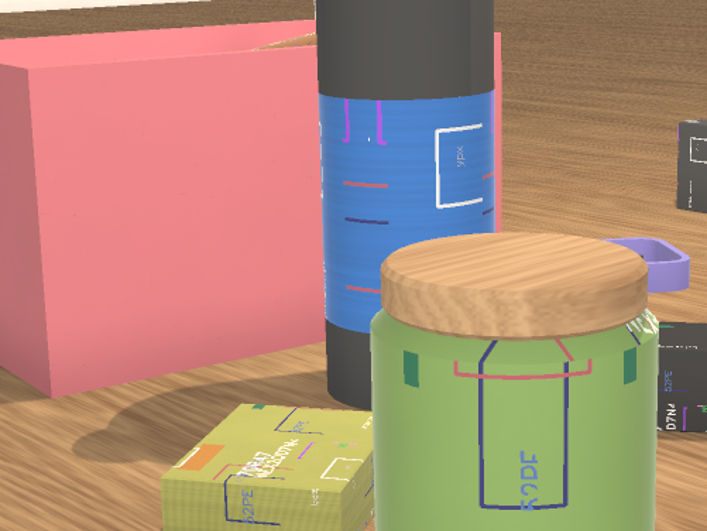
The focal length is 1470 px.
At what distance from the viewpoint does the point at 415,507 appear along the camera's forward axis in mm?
434

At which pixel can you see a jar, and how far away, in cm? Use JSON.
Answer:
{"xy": [514, 420], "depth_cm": 41.3}

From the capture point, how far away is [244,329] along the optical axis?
2.698 ft

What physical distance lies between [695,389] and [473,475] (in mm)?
290

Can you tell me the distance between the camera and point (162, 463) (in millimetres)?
668

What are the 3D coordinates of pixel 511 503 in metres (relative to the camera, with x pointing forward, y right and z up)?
(0.419, 0.045, -0.068)

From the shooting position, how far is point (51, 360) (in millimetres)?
761

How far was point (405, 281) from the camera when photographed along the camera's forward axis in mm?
428

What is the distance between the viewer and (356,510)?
575 mm

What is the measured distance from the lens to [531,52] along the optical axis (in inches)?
103.52

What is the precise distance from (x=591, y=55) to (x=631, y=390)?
2.190 m

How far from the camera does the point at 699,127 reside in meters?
1.176

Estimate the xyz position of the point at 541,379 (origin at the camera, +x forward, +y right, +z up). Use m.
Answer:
(0.410, 0.053, -0.032)
